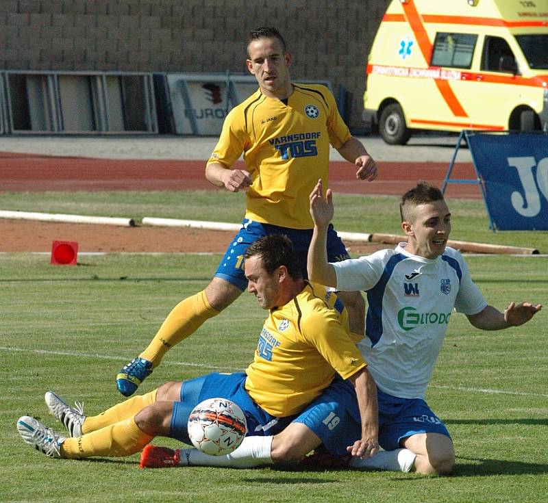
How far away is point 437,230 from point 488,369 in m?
5.72

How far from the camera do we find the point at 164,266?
31.0 metres

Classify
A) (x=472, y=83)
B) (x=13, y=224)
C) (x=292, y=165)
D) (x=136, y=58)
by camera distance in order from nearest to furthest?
(x=292, y=165) → (x=13, y=224) → (x=472, y=83) → (x=136, y=58)

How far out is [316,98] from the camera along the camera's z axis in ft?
53.3

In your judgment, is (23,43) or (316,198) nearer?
(316,198)

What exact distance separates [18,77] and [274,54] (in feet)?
192

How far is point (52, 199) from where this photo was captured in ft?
151

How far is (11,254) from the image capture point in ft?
107

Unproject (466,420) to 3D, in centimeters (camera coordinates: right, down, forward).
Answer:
(113, 99, 1505)

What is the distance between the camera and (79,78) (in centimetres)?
7500

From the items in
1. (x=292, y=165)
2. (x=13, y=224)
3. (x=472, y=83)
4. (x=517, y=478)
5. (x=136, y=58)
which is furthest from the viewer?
(x=136, y=58)

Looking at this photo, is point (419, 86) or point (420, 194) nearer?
point (420, 194)

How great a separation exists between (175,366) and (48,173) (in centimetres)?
3816

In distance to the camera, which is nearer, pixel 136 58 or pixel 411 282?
pixel 411 282

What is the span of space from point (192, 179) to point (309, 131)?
3974 centimetres

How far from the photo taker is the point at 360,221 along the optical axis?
41.0 meters

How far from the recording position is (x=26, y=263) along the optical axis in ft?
102

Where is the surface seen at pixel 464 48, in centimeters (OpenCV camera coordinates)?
(480, -513, 6481)

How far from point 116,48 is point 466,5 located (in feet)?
52.3

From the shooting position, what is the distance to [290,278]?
12.6m

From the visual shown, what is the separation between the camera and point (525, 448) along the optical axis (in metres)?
13.6

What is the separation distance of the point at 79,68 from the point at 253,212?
200 feet

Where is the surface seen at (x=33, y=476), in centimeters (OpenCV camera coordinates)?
(-112, 105, 1200)
